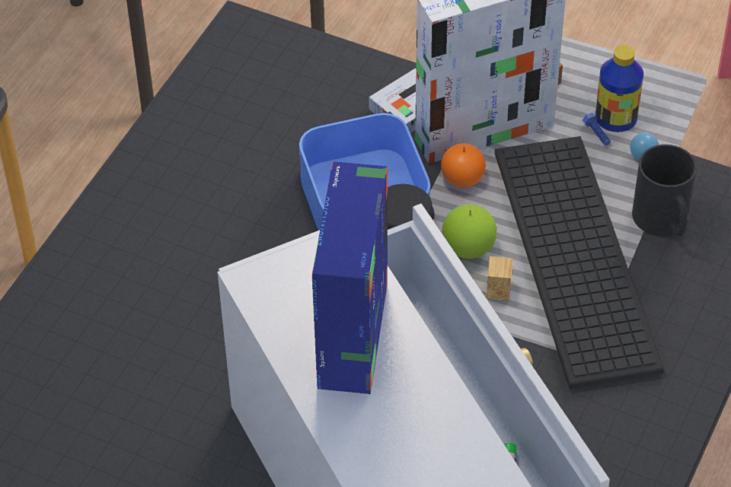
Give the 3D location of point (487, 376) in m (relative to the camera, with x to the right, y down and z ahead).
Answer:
(0.150, 0.163, 2.471)

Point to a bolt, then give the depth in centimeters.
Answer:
(596, 128), 297.0 centimeters

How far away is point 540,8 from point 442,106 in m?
0.201

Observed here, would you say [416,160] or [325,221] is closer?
[325,221]

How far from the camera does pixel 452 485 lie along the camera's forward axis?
7.394 feet

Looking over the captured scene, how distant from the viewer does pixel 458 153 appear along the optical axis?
9.451 feet

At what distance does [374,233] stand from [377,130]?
28.91 inches

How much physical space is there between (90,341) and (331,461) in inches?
23.22

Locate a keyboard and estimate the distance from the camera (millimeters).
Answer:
(577, 263), 2802 millimeters

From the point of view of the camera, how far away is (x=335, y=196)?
88.45 inches

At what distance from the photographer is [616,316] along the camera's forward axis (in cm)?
274.1

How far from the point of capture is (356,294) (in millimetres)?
2193

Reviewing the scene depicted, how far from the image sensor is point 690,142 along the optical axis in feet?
13.012

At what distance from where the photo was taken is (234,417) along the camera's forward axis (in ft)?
8.735

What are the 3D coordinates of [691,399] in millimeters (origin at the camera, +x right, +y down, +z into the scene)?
(433, 207, 2675)

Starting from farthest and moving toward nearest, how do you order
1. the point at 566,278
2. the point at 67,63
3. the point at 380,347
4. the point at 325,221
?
the point at 67,63 > the point at 566,278 > the point at 380,347 > the point at 325,221

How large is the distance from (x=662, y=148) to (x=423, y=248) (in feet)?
1.572

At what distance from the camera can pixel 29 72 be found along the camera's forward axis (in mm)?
4107

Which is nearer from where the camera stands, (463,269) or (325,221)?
(325,221)
